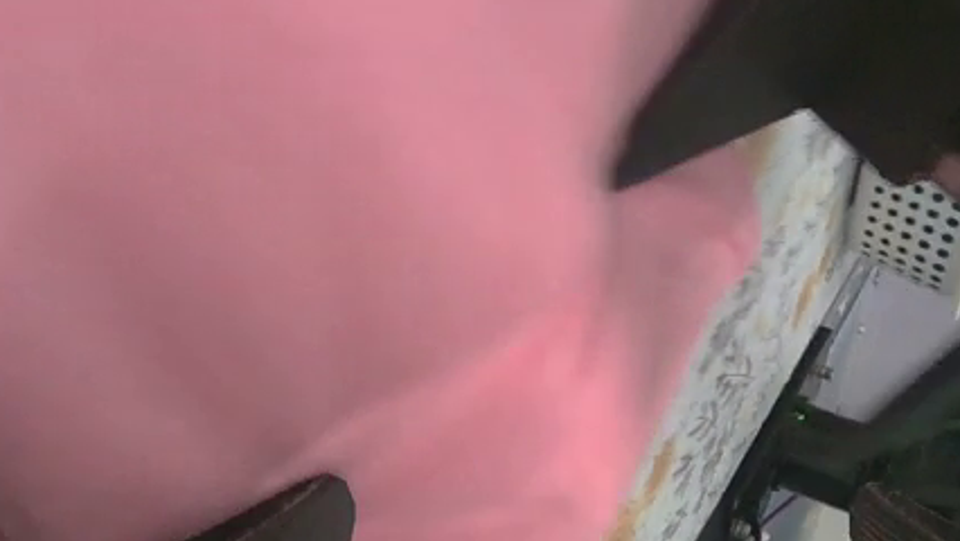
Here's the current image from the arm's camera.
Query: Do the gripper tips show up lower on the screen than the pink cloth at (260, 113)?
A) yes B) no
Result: A
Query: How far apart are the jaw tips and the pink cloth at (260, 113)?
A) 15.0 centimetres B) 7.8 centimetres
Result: B
